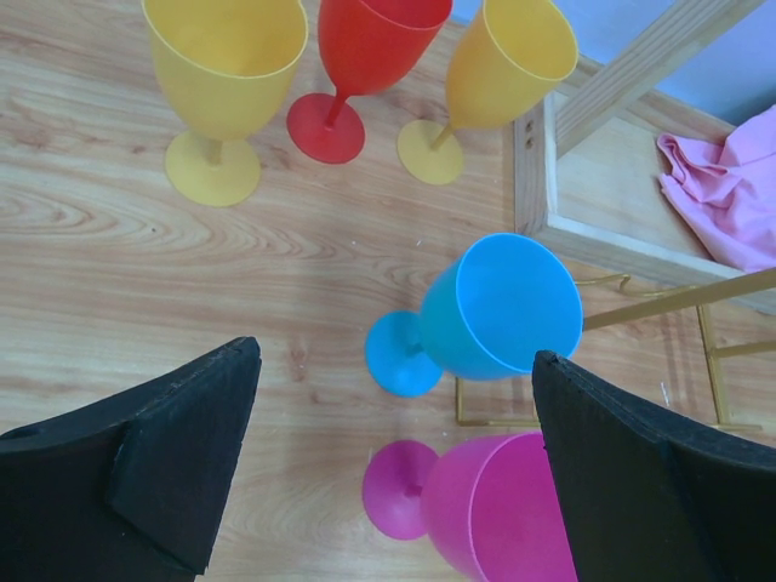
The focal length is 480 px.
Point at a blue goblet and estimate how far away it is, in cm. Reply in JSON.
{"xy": [505, 303], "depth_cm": 32.7}
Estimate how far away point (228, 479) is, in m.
0.127
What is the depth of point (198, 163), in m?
0.386
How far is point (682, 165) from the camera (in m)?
0.602
